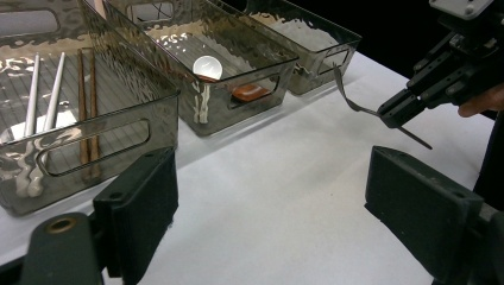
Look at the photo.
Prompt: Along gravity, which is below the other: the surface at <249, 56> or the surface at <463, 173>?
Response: The surface at <463, 173>.

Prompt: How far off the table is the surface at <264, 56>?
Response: 0.049 meters.

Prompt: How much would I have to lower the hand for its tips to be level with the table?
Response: 0.138 meters.

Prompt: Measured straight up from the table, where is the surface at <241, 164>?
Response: 0.000 meters.

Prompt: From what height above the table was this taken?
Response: 0.220 meters.

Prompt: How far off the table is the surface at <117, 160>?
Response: 0.022 meters.

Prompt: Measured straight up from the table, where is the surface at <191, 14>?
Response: 0.036 meters.

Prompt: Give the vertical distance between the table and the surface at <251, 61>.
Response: 0.026 meters.

